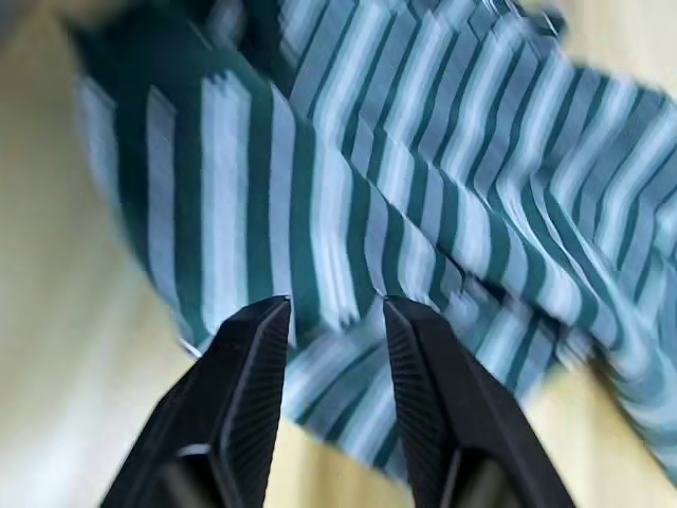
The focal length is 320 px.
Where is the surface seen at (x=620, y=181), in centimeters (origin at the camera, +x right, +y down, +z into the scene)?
(18.6, -6.0, 21.1)

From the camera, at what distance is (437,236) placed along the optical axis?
17.0 cm

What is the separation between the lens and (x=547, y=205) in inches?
7.68

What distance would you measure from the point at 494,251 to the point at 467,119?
87 millimetres

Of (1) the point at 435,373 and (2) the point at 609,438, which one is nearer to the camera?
(1) the point at 435,373

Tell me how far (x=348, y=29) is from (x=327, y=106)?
0.054 meters

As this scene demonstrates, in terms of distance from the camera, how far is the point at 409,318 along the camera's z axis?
0.245 feet

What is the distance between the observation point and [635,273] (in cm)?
19.6

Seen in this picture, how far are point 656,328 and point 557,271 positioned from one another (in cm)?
8.2

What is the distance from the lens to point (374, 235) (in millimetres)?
159

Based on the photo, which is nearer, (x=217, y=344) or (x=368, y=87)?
(x=217, y=344)

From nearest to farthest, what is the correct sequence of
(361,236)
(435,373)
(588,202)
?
(435,373), (361,236), (588,202)

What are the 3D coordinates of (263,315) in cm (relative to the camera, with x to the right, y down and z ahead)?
(-1.8, 1.0, 7.6)

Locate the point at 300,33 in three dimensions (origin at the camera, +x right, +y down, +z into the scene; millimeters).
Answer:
(-22, -138, 185)

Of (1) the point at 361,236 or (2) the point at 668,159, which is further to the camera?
(2) the point at 668,159

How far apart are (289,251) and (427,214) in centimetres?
7.9

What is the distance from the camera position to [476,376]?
61 mm

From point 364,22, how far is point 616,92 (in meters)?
0.173

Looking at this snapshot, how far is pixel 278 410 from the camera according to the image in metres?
0.081

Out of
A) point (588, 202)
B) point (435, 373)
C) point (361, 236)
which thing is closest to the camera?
point (435, 373)

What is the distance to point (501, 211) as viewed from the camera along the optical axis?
18.5 cm

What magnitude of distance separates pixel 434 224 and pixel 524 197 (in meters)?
0.067

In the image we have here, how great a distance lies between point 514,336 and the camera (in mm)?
169
